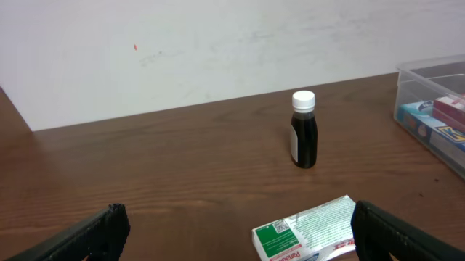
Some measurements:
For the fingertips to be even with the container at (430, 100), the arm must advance 249 millimetres.
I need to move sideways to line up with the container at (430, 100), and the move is 281 millimetres to the right.
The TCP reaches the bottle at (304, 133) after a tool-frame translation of 98 millimetres to the right, 75 millimetres down and 224 millimetres forward.
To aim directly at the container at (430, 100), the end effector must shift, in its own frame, down.
